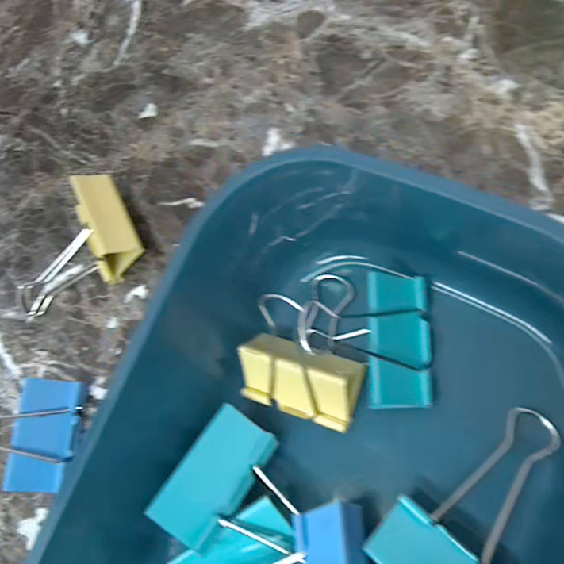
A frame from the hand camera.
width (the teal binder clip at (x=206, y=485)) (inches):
1
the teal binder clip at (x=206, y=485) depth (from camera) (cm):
21
